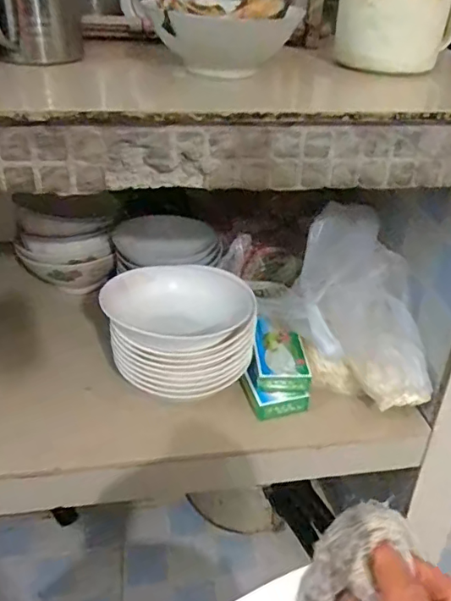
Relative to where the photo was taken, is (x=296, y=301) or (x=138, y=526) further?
(x=138, y=526)

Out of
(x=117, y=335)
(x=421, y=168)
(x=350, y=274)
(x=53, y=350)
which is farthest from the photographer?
(x=53, y=350)

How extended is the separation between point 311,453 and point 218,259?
30.8 cm

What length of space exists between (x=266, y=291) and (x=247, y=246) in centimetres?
8.8

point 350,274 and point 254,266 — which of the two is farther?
point 254,266

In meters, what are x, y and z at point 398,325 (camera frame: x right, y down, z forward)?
(0.220, 0.031, 0.671)

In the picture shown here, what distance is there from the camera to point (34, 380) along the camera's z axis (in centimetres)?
70.7

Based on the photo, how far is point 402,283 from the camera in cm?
68.2

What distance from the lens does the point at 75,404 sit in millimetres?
679

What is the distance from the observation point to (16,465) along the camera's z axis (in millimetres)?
592

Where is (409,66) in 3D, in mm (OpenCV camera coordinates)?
(191, -244, 535)

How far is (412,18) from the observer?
1.617ft

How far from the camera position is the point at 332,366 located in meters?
0.673

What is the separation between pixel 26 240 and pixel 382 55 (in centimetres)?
52.9

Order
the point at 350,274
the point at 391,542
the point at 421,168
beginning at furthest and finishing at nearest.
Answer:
the point at 350,274 > the point at 421,168 > the point at 391,542

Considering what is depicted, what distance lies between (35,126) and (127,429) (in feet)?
1.211

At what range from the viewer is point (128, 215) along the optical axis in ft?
2.519

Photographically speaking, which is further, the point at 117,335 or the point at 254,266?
the point at 254,266

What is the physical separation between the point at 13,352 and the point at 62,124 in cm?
42.9

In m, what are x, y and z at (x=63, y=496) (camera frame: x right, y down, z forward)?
(-0.181, 0.218, 0.606)

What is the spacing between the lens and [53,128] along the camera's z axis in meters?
0.395

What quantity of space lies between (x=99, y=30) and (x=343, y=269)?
16.09 inches

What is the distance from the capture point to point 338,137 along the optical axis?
1.436 ft
